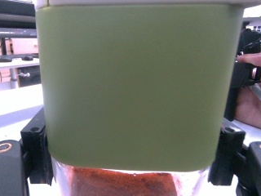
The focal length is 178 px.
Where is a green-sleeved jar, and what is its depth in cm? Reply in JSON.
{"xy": [136, 86], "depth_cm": 4.1}
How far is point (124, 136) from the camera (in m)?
0.045
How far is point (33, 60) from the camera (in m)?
1.309
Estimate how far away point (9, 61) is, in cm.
125.4
